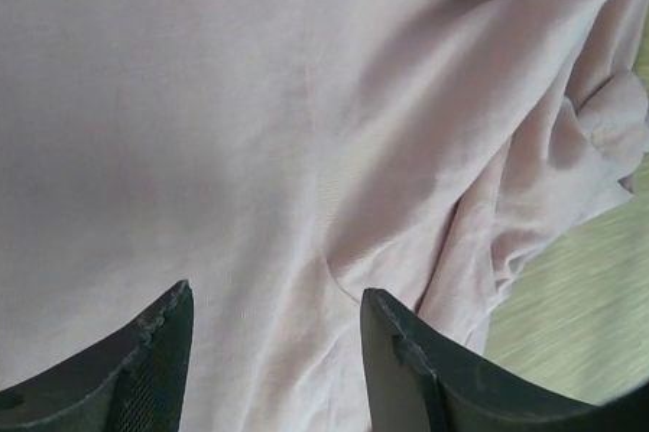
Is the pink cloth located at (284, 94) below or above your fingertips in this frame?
above

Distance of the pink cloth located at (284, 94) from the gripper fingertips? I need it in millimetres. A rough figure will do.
62

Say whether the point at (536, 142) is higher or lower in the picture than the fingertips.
higher

